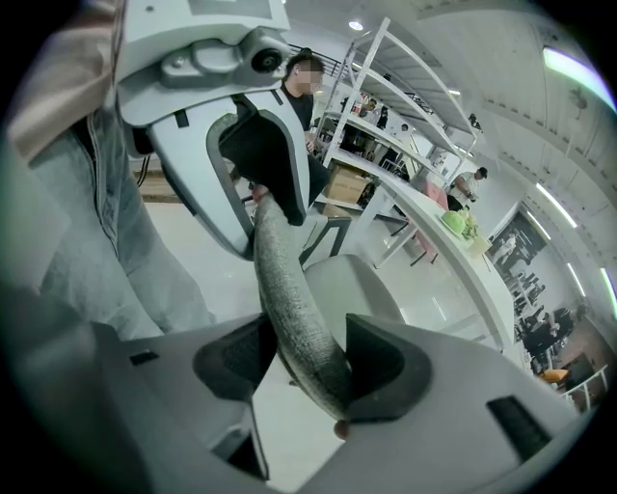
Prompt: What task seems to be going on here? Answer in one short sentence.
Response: A long, mottled grey-green object is being held between two grippers, perhaps to pass it from one to the other.

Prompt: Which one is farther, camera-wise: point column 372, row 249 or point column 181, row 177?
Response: point column 372, row 249

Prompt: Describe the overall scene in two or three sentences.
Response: This is a wide, fisheye view of a bright indoor workspace with a pale floor and long ceiling lights. Grey and white grippers with black pads fill the foreground, next to someone in jeans. Further back are a white table, a tall white metal frame and several other people.

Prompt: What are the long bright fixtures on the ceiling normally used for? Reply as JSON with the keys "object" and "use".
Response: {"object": "ceiling lights", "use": "lighting up a room"}

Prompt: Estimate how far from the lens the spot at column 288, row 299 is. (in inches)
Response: 3.4

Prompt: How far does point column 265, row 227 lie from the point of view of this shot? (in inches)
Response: 3.8

